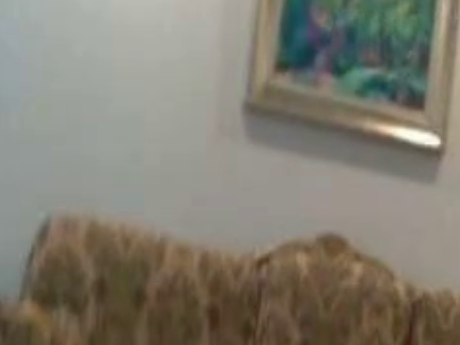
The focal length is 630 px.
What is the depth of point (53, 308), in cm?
190.5
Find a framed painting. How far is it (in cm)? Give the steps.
Pixel: (359, 12)
Edge pixels: (260, 4), (457, 29)
Size in the image = √((457 − 260)² + (29 − 4)²) = 199 px
Physical size ≈ 76.3 cm
Distance from the camera = focal length × physical size ÷ size in the image = 630 × 76.3 ÷ 199 = 241.6 cm
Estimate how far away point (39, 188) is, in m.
2.222
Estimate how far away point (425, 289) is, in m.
2.193
